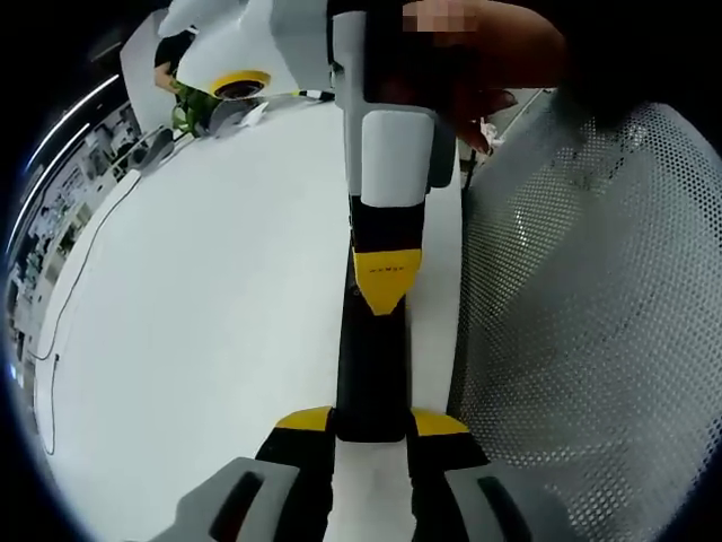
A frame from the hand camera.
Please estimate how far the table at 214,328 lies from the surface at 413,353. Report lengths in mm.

144 mm

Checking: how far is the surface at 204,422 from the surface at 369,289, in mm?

146 mm

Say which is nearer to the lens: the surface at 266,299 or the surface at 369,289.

the surface at 369,289

